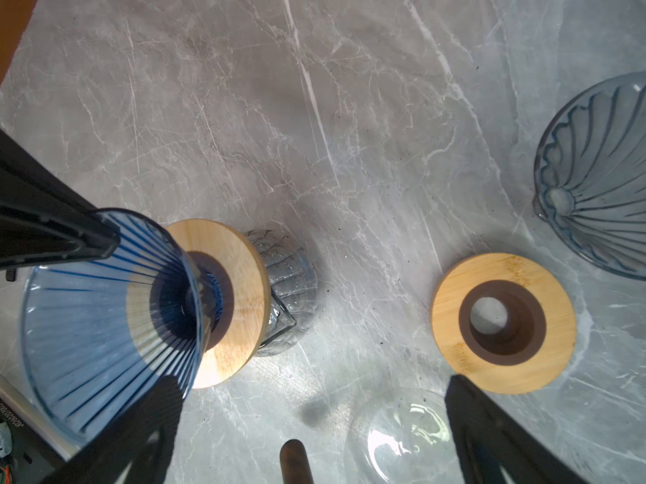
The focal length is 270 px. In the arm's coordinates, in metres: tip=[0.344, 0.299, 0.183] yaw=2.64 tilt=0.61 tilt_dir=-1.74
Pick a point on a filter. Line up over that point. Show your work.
Filter: pixel (115, 320)
Spot straight below the gripper: (355, 309)
Error right in the image ~ -0.120 m
Error up in the image ~ 0.013 m (measured in the arm's xy plane; from this camera angle, the point appears below the landing spot)
Image right, in the arm's axes = (cos(yaw), sin(yaw)) = (cos(2.64), sin(2.64)) = (-0.877, 0.481)
Image up, in the arm's axes = (-sin(yaw), cos(yaw)) = (-0.481, -0.877)
Move = error right * image right + error up * image up = -0.120 * (-0.877, 0.481) + 0.013 * (-0.481, -0.877) = (0.099, -0.069) m
Target = tip + move = (0.344, 0.299) + (0.099, -0.069) = (0.443, 0.230) m
Length of the move = sqrt(0.099**2 + (-0.069)**2) = 0.121 m
Lined up to begin with (within 0.02 m)? 0.121 >= 0.02, so no
